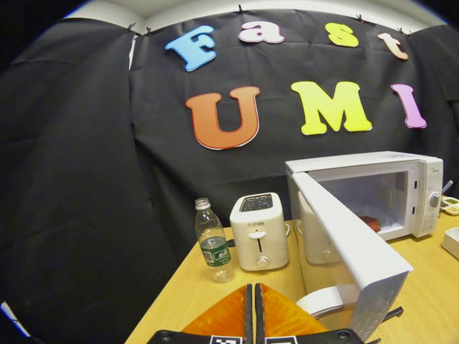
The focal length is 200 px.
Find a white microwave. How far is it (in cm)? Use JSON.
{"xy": [381, 186], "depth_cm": 50.0}
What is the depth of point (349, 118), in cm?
71.6
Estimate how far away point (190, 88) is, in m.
0.663
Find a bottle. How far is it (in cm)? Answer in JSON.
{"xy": [209, 231], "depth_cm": 36.7}
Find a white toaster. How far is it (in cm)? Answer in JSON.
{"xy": [261, 232], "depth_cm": 39.0}
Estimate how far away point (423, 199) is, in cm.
34.8
